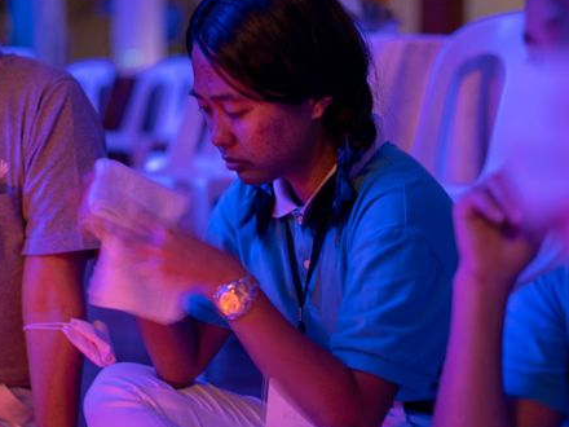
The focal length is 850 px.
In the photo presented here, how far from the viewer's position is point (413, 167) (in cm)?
119

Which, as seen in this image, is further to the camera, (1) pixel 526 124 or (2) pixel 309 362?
(2) pixel 309 362

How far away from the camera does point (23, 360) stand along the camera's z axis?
157 centimetres

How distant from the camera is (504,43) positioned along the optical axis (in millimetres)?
2510

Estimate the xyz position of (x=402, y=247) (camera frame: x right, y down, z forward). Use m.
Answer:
(0.15, 0.04, 1.08)

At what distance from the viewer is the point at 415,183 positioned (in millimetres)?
1152

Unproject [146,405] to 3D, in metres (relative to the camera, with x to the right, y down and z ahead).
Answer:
(-0.21, 0.29, 1.28)

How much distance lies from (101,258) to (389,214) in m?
0.38

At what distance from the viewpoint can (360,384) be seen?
1.06 metres

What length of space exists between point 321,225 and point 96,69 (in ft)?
15.3

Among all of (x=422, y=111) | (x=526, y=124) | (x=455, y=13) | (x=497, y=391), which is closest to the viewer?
(x=526, y=124)

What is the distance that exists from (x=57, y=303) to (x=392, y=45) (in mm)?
1699

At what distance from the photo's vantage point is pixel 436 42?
2.94m

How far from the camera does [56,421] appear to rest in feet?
4.86

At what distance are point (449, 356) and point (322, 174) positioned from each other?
408 millimetres

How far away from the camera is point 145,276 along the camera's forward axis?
3.53 ft

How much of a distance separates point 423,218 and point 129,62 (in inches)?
464

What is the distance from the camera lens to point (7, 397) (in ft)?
5.10

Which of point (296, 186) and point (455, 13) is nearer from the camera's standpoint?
point (296, 186)

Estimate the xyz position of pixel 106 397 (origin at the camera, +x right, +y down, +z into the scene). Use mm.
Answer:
(-275, 284, 1317)

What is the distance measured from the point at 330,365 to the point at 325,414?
60 mm

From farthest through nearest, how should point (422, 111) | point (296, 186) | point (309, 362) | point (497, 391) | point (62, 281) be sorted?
point (422, 111) > point (62, 281) > point (296, 186) > point (309, 362) > point (497, 391)

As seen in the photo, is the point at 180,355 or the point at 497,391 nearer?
the point at 497,391
